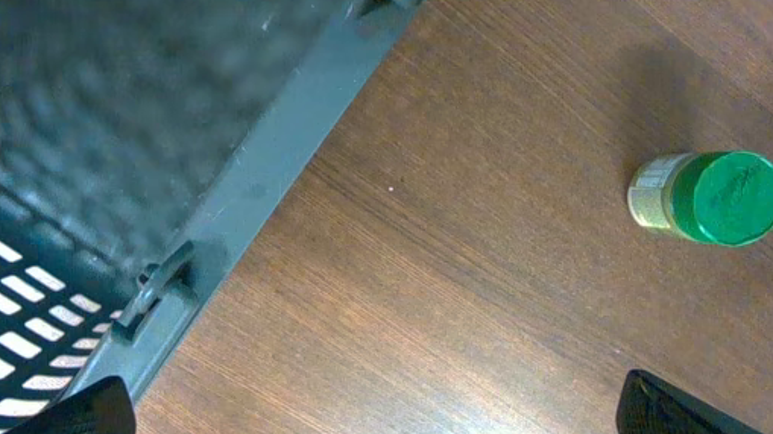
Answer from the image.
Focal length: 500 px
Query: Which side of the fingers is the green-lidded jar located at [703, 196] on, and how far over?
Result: Close to 8.8 inches right.
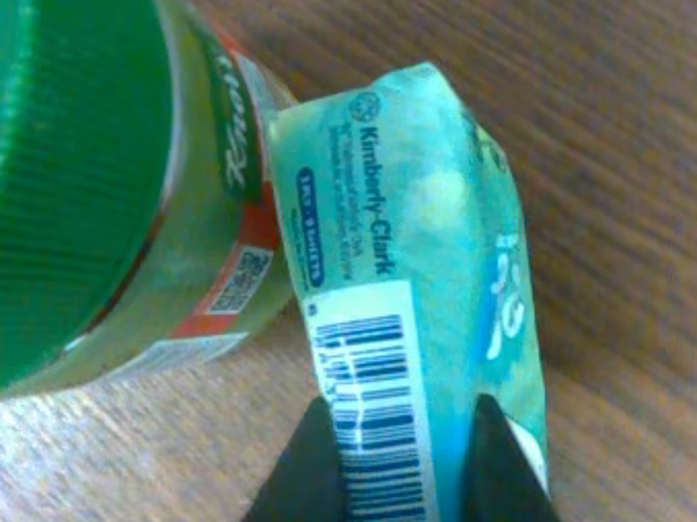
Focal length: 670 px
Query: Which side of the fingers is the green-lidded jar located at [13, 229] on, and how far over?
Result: Close to 1.3 inches left.
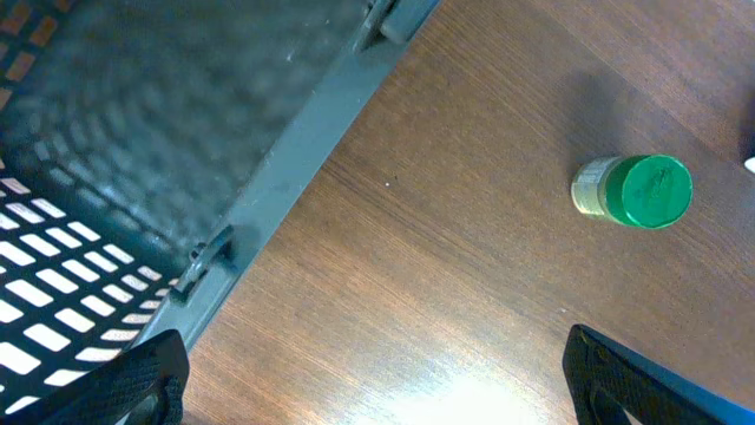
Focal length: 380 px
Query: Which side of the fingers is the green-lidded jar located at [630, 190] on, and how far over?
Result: Close to 8.8 inches right.
